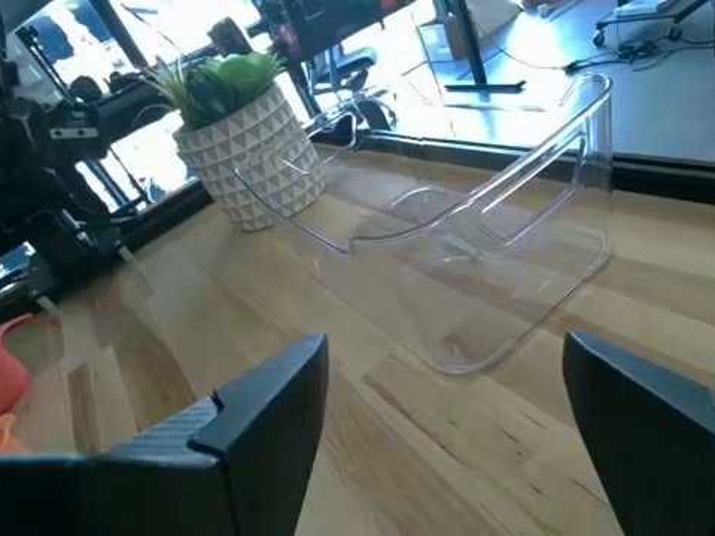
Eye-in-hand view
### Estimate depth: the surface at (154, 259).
It's roughly 631 millimetres from the lens.

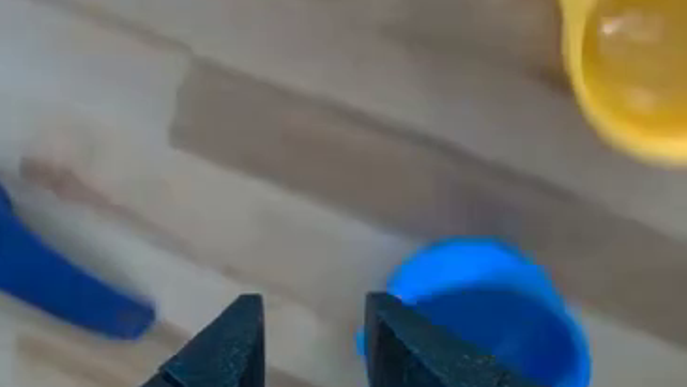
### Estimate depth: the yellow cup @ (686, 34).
It's roughly 209 millimetres from the lens.

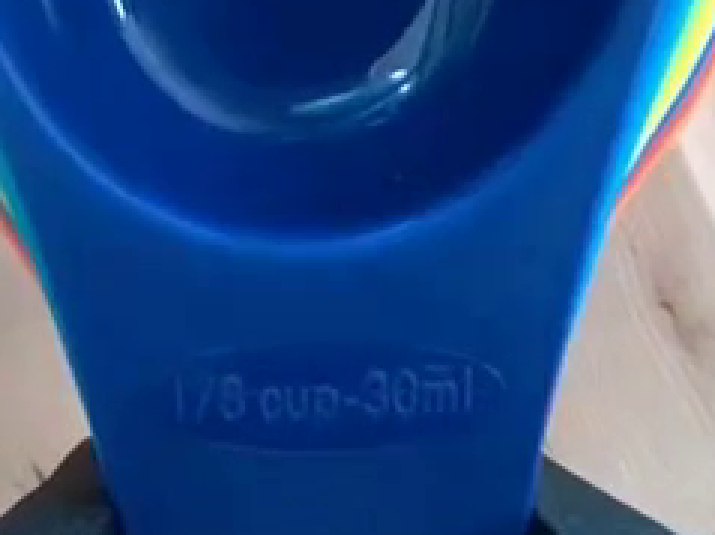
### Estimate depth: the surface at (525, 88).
It's roughly 79 millimetres from the lens.

